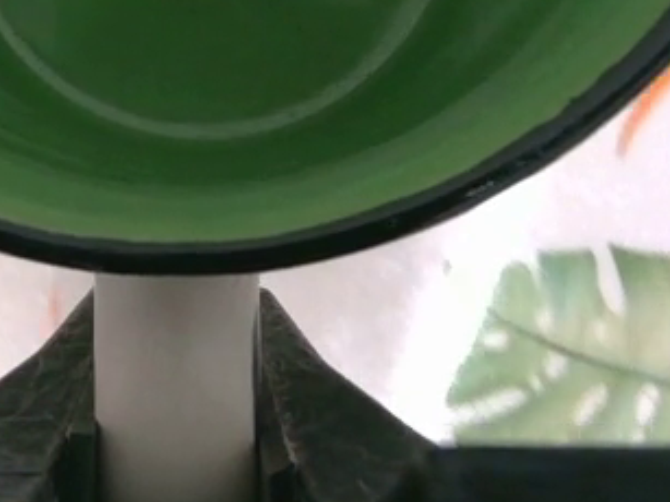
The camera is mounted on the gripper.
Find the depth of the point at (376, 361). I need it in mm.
201 millimeters

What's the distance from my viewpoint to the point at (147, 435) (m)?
0.091 meters

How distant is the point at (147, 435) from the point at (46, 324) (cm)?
10.9 centimeters

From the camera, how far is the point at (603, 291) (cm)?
20.3 centimeters

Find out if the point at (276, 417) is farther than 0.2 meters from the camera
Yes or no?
no

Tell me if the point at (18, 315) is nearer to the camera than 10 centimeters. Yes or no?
no

